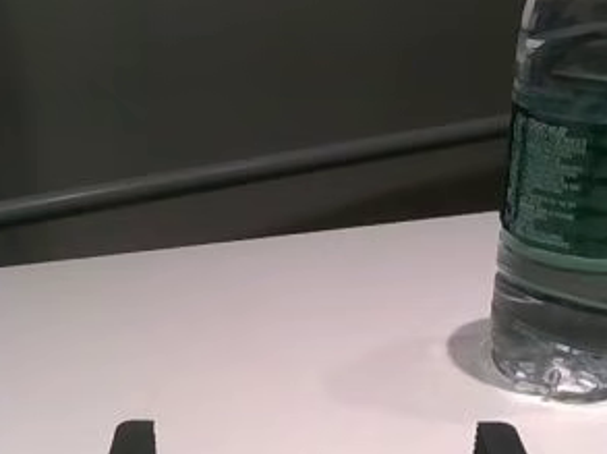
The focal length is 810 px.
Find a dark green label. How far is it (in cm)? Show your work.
Location: (585, 189)
Edge pixels: (579, 256), (595, 124)
Size in pixels = sqrt((595 - 579)^2 + (256 - 124)^2) = 133 px
True size ≈ 5.1 cm
Distance from the camera = focal length * true size / size in pixels = 810 * 5.1 / 133 = 31.1 cm
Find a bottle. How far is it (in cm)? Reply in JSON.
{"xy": [603, 61], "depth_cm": 28.1}
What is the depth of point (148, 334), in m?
0.39
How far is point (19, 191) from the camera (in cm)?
86.2
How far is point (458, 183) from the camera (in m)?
1.01
